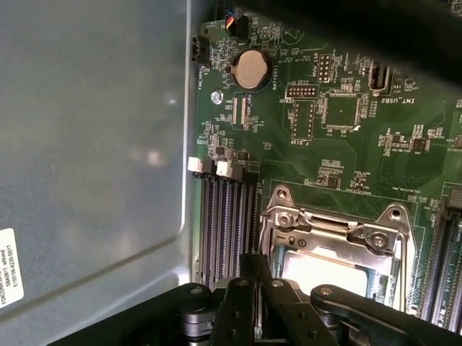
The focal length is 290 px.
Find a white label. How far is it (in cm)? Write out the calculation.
Location: (11, 290)
Opposite edges: (11, 228), (11, 303)
Span in the image = 303 − 228 = 75 px
True span ≈ 2.9 cm
Depth = focal length × true span ÷ span in the image = 290 × 2.9 ÷ 75 = 11.2 cm
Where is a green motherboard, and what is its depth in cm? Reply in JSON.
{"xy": [355, 149], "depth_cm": 13.6}
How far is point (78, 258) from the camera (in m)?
0.130
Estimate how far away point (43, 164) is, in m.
0.111
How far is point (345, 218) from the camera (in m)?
0.140
